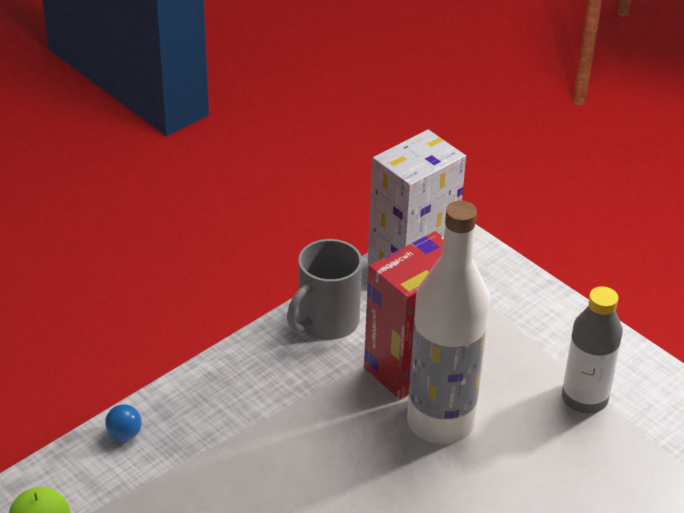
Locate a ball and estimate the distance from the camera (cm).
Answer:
[123,422], 160.4 cm

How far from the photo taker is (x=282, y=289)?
270.9cm

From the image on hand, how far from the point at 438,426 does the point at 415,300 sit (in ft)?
0.47

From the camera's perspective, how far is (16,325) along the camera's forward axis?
2.62 m

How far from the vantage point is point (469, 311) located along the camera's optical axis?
4.956ft

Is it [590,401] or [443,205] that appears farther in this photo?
[443,205]

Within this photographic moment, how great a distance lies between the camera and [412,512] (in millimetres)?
1562

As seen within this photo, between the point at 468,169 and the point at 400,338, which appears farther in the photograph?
the point at 468,169

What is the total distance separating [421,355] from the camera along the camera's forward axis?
1.56 meters

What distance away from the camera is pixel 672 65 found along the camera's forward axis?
10.763 feet

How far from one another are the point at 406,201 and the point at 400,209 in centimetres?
2.1

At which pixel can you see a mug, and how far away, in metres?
(327,298), 1.711 metres

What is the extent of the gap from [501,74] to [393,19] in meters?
0.31

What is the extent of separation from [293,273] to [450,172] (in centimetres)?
102.0

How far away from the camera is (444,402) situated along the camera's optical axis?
158.9 cm

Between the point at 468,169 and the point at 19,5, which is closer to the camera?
the point at 468,169

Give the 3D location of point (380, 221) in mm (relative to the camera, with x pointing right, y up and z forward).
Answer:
(46, 42, 1796)

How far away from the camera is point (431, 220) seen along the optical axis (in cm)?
178.1

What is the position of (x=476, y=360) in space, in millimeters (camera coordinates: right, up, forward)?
(141, -109, 1564)
